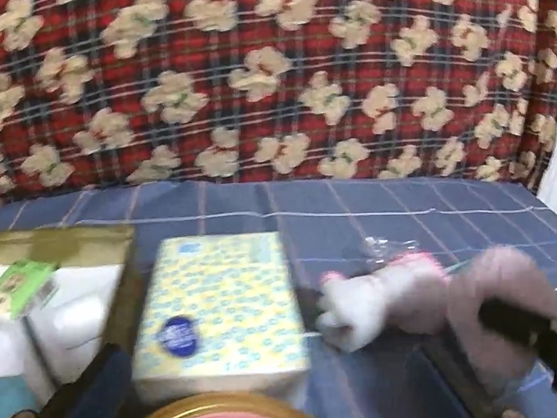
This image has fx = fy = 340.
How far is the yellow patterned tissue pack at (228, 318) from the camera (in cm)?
19.8
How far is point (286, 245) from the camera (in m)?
0.346
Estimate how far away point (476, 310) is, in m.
0.159
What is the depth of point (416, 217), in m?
0.420
